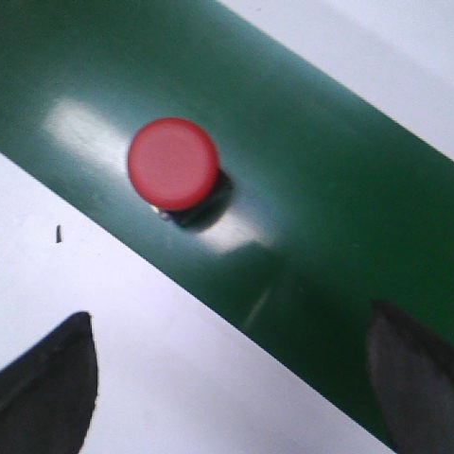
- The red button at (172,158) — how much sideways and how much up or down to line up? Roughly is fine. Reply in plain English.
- Move the gripper 3 centimeters to the left and 3 centimeters up.
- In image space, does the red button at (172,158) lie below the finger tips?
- No.
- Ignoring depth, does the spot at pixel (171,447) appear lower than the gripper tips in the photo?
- Yes.
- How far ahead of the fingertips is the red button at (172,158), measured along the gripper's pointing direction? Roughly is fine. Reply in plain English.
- 8 centimeters.
